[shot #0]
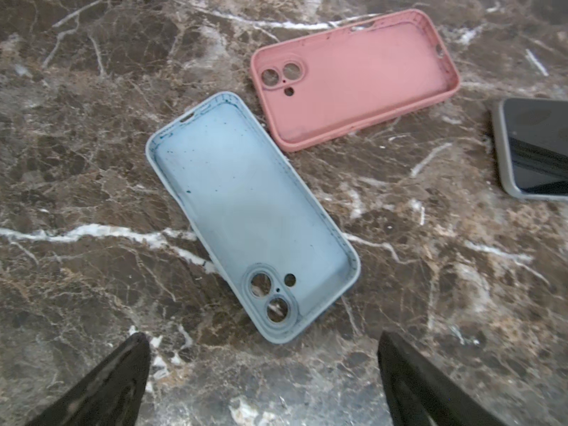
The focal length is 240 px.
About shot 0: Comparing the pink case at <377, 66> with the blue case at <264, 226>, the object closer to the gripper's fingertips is the blue case.
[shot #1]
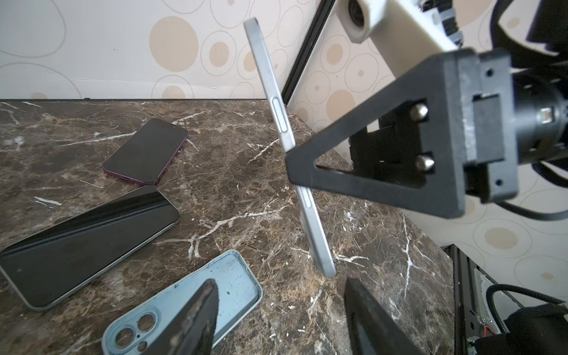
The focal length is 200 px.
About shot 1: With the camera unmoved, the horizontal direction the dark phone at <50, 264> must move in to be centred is right.
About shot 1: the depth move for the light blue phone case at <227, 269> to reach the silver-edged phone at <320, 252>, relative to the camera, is closer
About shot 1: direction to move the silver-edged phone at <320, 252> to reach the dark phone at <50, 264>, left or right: left
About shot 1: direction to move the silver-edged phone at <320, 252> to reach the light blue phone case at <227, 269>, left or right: left
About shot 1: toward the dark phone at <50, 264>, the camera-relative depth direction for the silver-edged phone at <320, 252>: farther
